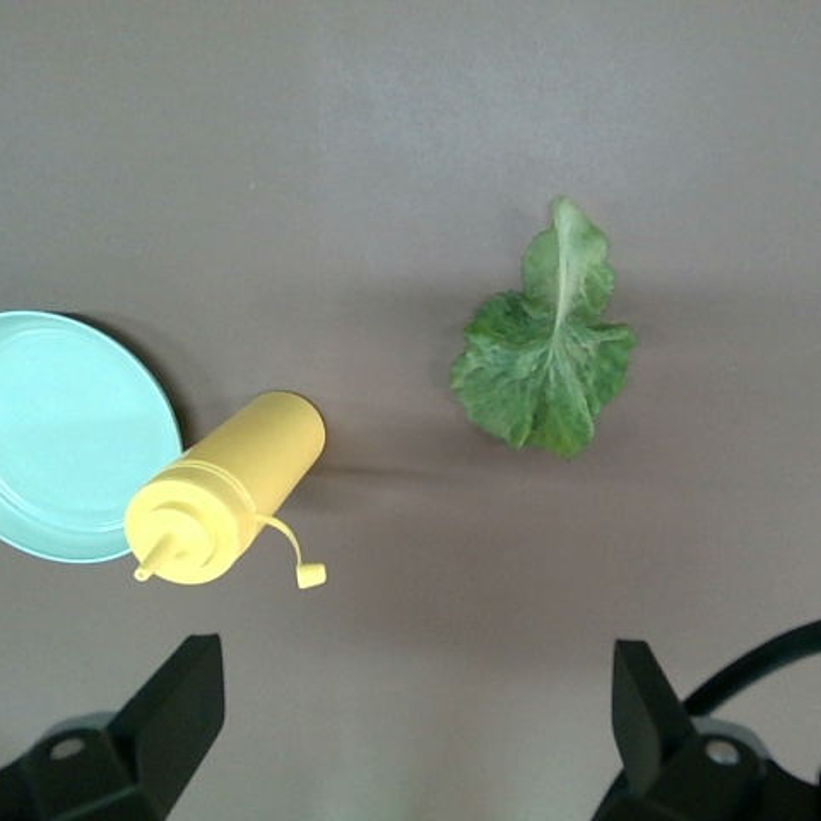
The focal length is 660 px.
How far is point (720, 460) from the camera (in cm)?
48.0
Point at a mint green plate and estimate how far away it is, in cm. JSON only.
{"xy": [47, 423], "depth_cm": 50.4}
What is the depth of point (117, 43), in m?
0.422
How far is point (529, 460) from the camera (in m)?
0.491
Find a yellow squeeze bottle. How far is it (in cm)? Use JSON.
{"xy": [199, 513], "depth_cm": 33.5}
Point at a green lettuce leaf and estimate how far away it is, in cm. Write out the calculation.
Location: (541, 366)
Edge pixels: (495, 434), (608, 265)
Size in pixels = √((608 - 495)² + (434 - 265)²) = 203 px
Physical size ≈ 14.0 cm
Depth = focal length · physical size / size in pixels = 660 · 14.0 / 203 = 45.5 cm
